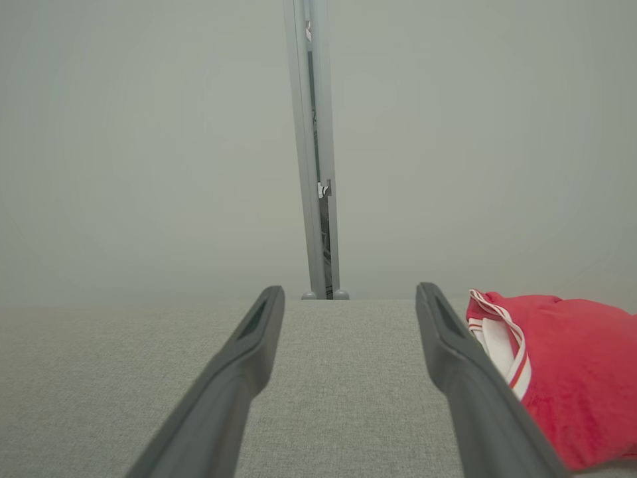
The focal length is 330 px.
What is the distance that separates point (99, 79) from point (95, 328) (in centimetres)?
52.3

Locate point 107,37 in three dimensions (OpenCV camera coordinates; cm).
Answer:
(-40.0, -38.2, 67.0)

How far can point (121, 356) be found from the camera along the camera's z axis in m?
0.360

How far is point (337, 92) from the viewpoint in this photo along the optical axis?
2.117 ft

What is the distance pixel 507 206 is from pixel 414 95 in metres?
0.290

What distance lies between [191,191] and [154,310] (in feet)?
1.073

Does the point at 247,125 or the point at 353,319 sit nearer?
the point at 353,319

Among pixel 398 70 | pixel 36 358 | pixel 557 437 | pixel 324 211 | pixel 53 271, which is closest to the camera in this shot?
pixel 557 437

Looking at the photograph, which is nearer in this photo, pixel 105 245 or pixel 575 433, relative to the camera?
pixel 575 433

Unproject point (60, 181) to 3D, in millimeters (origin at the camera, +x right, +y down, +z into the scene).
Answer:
(-567, -125, 766)

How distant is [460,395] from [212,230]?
73.4cm

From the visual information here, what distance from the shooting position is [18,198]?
791 millimetres

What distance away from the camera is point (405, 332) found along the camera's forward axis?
36.5 centimetres

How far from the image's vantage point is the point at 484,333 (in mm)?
287

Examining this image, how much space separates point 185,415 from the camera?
0.063m

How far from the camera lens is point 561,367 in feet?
0.748

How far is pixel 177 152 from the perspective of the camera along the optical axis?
71.4 centimetres
